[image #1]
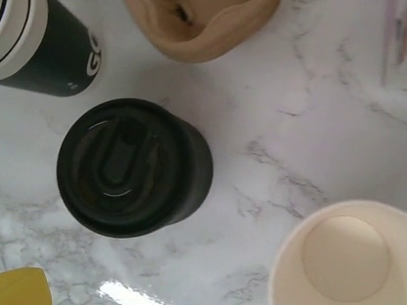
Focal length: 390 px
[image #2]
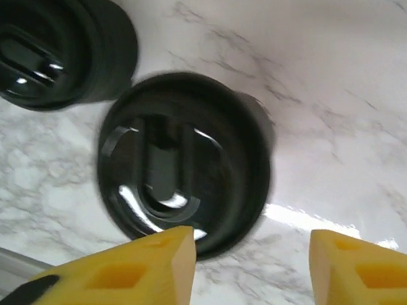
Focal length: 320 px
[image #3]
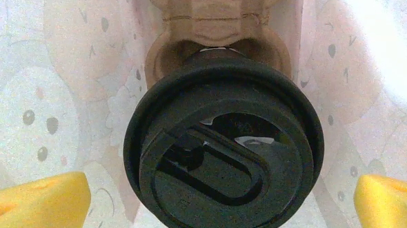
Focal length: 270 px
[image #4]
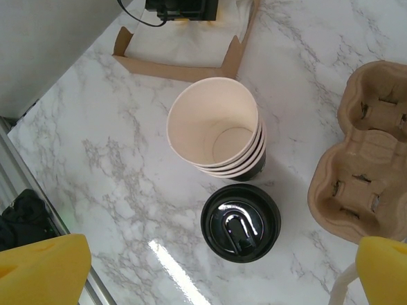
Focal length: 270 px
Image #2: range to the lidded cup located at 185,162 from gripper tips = 5.2 cm.
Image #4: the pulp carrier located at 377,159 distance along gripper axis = 19.6 cm.
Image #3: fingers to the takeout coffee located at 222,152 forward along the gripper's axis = 1.6 cm.
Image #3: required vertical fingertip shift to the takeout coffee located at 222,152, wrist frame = 0.2 cm up.
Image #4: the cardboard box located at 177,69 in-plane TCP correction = 7.2 cm to the left / 0.4 cm up.
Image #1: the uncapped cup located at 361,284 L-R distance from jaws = 8.9 cm to the right.
